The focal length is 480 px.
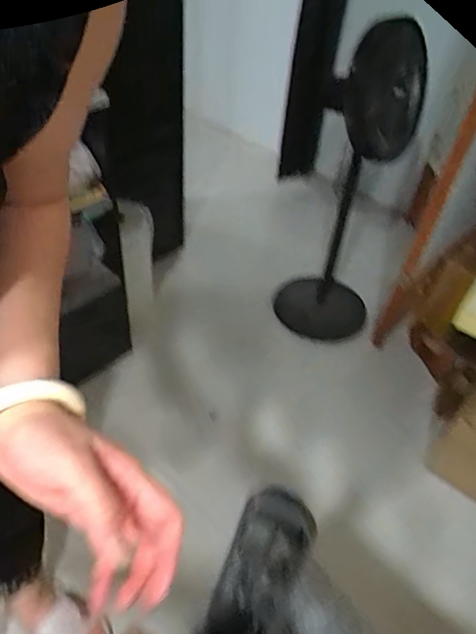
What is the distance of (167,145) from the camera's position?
1.494 metres

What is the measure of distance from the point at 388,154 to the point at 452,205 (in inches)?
7.92

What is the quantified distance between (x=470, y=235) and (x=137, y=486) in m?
0.947

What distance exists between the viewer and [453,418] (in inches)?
41.85

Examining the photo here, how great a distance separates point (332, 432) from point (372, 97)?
0.928m

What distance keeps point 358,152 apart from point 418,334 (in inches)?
18.70

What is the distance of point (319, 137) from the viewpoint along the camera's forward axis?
6.104ft

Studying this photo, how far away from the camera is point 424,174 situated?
1.361 meters

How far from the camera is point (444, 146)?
1341 mm

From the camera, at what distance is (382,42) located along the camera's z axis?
3.822 ft

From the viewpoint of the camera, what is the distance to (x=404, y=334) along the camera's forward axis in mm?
1268

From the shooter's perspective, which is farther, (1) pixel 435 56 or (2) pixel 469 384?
(1) pixel 435 56

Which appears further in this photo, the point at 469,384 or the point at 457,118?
the point at 457,118

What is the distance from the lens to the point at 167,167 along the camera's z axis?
4.936 feet

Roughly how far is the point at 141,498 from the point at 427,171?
131.7 cm

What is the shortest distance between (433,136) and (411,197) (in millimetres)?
229

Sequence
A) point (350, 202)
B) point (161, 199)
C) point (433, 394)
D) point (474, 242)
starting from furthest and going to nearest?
point (161, 199) → point (350, 202) → point (433, 394) → point (474, 242)

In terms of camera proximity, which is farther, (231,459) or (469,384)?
(231,459)

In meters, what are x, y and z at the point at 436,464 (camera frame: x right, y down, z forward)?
(0.491, 0.366, 1.186)

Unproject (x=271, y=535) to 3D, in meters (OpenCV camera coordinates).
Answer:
(0.013, 0.083, 0.182)

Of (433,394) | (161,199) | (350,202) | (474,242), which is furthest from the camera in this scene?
(161,199)

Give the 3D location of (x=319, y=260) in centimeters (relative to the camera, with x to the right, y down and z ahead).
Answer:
(26.1, -18.2, 153.0)

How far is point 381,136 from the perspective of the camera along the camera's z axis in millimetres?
1061
